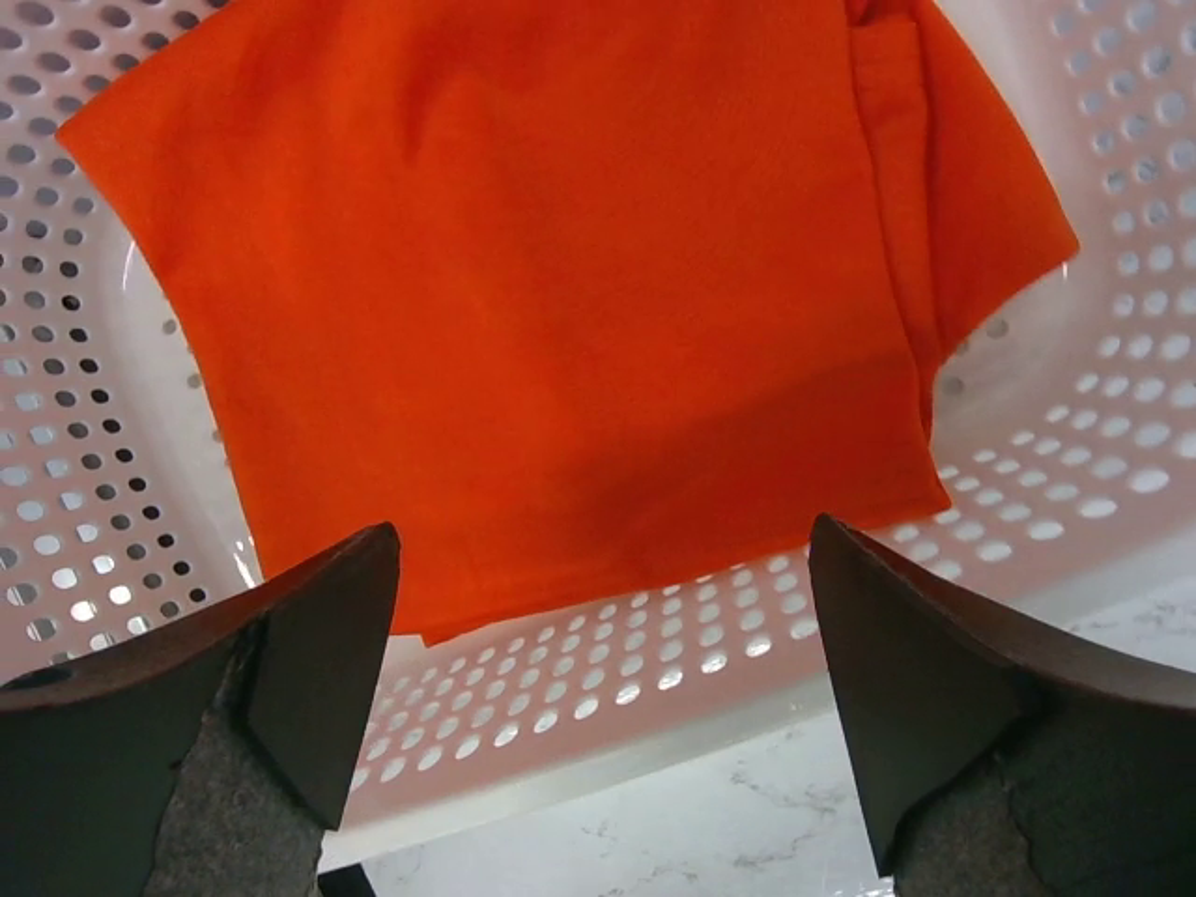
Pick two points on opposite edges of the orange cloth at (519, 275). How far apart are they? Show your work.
Physical size ≈ 25.8 cm
Endpoints: (196, 354), (1030, 152)
Size in the image = sqrt((1030 - 196)^2 + (354 - 152)^2) = 858 px
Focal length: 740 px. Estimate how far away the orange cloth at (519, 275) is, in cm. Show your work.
Depth = focal length * physical size / size in the image = 740 * 25.8 / 858 = 22.3 cm
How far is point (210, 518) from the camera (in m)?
0.265
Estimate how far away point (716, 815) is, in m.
0.253
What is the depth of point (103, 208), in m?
0.240
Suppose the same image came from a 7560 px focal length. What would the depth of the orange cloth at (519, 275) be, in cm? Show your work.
Depth = focal length * physical size / size in the image = 7560 * 25.8 / 858 = 227.3 cm
